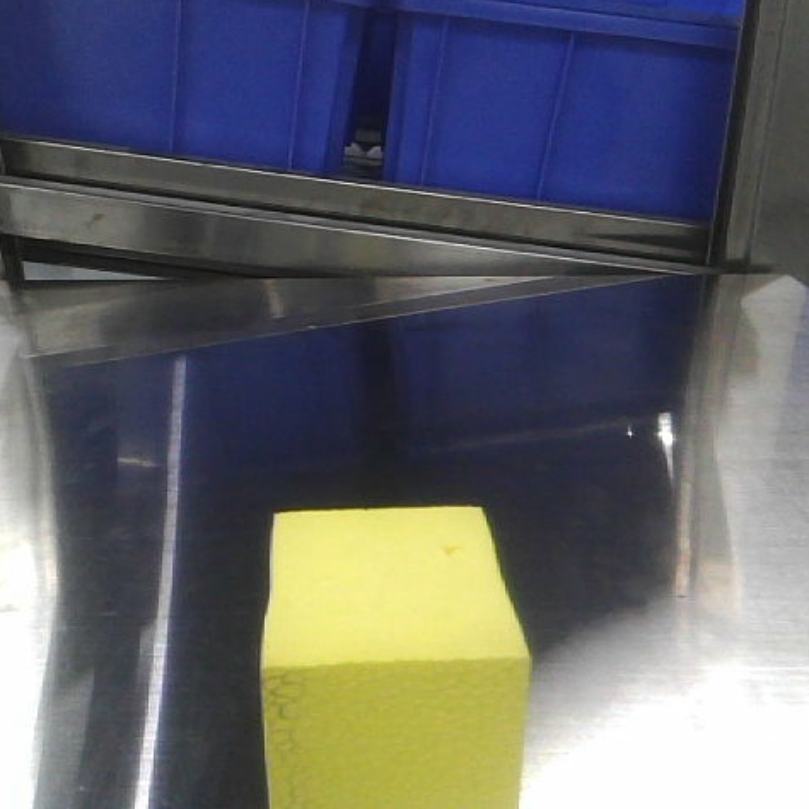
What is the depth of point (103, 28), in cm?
68.0
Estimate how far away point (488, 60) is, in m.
0.68
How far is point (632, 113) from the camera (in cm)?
68.9
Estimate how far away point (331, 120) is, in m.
0.71
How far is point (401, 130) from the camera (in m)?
0.71
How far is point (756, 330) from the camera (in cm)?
66.9
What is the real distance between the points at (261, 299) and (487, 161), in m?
0.22
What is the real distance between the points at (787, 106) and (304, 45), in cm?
36.6
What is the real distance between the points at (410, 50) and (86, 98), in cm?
27.2
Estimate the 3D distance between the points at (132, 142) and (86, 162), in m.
0.05
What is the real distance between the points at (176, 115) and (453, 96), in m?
0.23
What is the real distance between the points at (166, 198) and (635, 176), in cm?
39.4
